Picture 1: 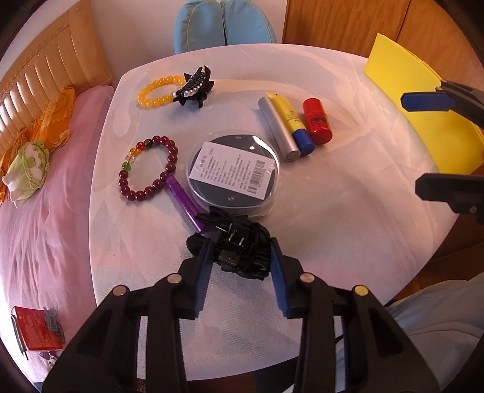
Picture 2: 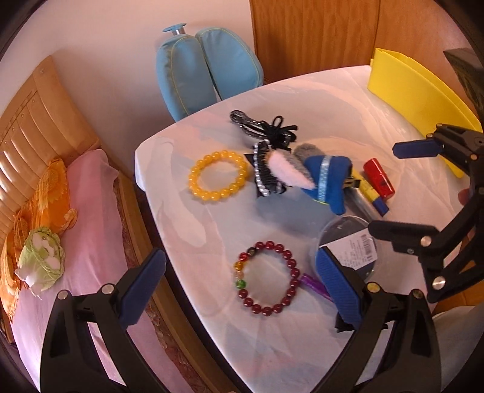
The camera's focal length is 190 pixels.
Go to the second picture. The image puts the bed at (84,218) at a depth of 19.2 inches.
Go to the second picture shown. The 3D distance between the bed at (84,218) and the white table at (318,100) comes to 30.5 inches.
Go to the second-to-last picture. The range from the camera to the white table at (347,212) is 5.9 inches.
